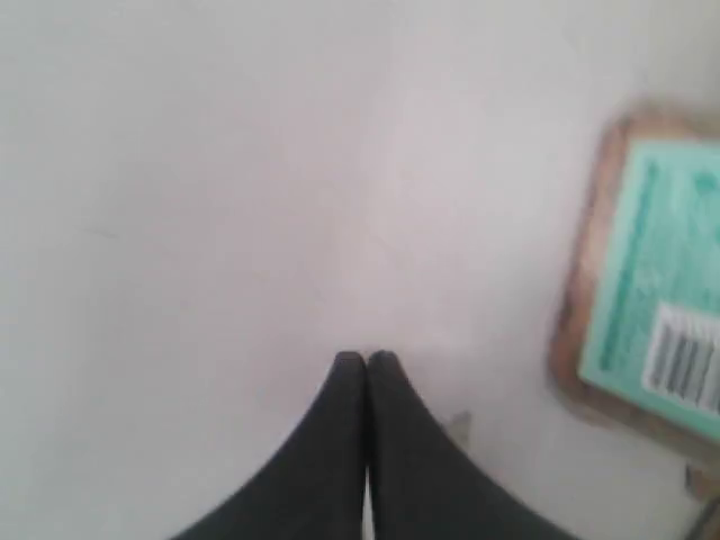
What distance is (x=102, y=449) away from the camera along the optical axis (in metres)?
0.108

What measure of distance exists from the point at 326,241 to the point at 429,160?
3.4 cm

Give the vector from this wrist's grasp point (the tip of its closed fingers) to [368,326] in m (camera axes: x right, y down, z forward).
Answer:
(0.001, -0.011, 0.018)

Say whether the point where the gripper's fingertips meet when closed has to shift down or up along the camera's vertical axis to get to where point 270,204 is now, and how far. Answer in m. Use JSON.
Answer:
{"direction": "up", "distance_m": 0.040}

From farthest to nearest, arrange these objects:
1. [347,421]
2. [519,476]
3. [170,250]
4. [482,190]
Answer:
[519,476], [482,190], [170,250], [347,421]

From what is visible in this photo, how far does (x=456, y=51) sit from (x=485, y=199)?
0.040m

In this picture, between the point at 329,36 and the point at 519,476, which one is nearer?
the point at 329,36

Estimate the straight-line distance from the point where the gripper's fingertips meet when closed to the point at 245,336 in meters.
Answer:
0.029

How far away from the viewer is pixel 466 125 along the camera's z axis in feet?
0.467

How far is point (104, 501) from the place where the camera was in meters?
0.110

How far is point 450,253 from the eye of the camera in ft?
0.486

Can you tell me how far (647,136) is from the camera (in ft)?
0.608

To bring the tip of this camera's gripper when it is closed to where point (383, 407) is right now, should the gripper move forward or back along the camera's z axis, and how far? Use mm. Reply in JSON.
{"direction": "back", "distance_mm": 29}

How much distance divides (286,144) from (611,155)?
115 millimetres

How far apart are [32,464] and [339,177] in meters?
0.081

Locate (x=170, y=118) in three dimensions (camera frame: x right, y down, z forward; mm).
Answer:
(-35, -23, 102)

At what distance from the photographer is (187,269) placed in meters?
0.110

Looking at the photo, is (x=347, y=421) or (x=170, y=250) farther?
(x=170, y=250)

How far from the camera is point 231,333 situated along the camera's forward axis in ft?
0.387

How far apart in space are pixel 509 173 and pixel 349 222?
5.3 centimetres

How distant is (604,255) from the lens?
187 mm

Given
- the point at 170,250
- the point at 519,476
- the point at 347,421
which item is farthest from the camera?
the point at 519,476

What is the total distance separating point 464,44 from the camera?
0.137 m

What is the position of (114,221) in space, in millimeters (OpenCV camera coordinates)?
(-44, -4, 101)

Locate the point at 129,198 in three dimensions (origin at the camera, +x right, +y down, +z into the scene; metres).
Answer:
(-0.042, -0.008, 0.101)

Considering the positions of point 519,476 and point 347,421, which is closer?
point 347,421

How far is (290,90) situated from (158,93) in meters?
0.026
